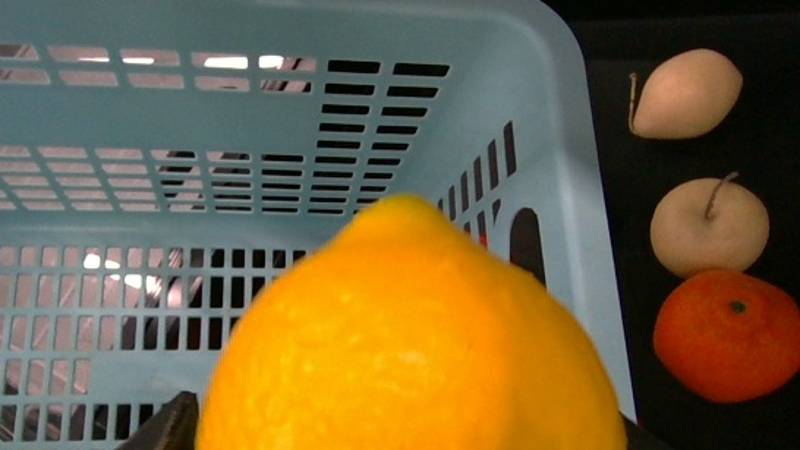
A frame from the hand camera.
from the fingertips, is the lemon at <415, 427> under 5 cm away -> Yes.
